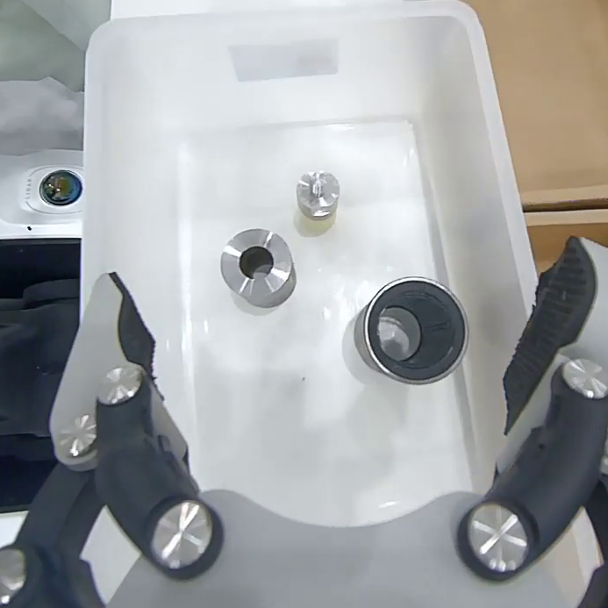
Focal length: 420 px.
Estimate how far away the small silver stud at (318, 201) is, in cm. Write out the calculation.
Physical size ≈ 3.0 cm
Edge pixels: (318, 171), (318, 220)
Size in the image = 220 − 171 = 49 px
Depth = focal length × physical size / size in the image = 420 × 3.0 / 49 = 25.7 cm
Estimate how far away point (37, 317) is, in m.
0.56
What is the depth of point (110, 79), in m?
0.20
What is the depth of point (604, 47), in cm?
33.3
